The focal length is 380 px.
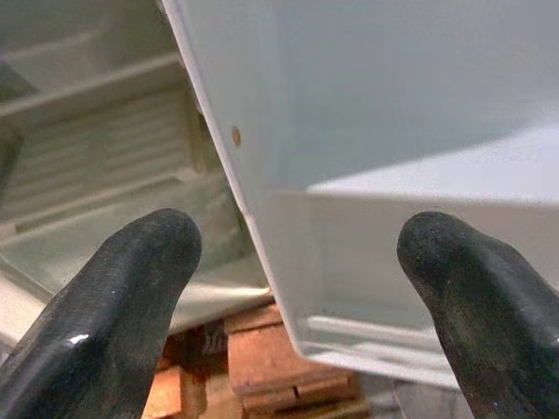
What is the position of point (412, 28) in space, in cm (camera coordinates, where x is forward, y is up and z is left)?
(25.5, 12.3, -9.0)

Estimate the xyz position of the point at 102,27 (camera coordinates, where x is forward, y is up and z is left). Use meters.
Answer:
(0.418, 0.205, 0.198)

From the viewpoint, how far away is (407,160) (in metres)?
0.294

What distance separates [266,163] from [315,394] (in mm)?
554

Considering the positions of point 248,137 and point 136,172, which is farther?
point 136,172

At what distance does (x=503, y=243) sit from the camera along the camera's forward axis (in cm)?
7.6

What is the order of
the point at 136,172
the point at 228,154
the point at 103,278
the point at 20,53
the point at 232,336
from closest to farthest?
1. the point at 103,278
2. the point at 228,154
3. the point at 20,53
4. the point at 136,172
5. the point at 232,336

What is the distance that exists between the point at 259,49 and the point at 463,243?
0.228 meters

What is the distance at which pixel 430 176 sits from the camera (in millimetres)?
282

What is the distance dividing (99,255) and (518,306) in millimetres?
75

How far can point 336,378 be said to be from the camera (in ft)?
2.231

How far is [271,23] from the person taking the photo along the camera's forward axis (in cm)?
26.3

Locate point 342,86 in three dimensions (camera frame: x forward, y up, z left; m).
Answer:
(0.299, 0.097, -0.050)

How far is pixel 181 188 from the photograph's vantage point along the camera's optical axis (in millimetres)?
566

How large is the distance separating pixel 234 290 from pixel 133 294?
0.652 m

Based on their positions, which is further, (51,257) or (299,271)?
(51,257)

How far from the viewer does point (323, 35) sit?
272 millimetres

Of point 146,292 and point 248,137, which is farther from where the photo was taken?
point 248,137

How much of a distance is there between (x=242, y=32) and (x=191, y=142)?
366mm

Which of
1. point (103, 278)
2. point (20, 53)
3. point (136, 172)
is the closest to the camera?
point (103, 278)

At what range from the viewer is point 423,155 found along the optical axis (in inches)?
11.56

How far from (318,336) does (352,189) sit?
28.6 cm

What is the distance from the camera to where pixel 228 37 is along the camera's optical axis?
232 mm
